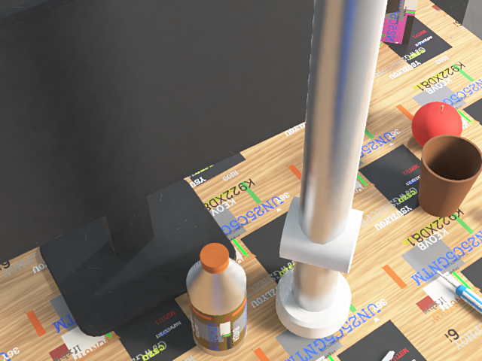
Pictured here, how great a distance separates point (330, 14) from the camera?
559 millimetres

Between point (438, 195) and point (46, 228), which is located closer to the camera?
point (46, 228)

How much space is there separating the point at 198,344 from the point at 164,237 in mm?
160

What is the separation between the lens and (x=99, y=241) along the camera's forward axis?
3.334 ft

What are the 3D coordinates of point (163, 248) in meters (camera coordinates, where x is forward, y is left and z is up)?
(1.008, 0.101, -0.088)

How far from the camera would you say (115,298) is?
96.4 cm

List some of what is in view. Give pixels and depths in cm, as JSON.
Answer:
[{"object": "bottle", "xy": [218, 301], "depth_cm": 82.7}]

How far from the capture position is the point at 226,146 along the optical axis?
3.099 feet

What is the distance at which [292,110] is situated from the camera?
3.168 ft

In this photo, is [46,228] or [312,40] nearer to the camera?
[312,40]

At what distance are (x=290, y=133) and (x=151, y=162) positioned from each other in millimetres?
309

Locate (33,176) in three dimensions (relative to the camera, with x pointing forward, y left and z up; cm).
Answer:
(80.1, 21.4, 0.4)

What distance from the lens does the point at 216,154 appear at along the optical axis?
946 mm

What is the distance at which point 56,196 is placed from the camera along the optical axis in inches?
33.16

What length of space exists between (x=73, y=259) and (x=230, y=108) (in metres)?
0.293

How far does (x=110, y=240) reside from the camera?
990mm

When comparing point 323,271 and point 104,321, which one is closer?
point 323,271

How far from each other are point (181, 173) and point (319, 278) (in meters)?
0.211
